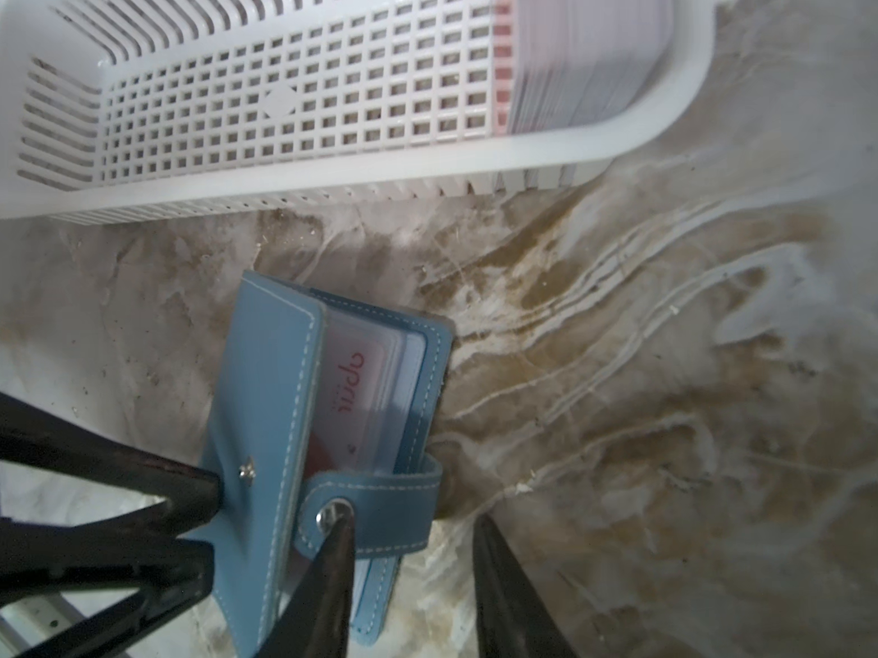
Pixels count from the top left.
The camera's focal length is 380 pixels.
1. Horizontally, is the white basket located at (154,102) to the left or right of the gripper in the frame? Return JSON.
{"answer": "left"}
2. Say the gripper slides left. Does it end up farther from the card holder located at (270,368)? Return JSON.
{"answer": false}
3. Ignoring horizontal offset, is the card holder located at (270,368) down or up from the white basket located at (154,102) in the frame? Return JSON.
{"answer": "down"}
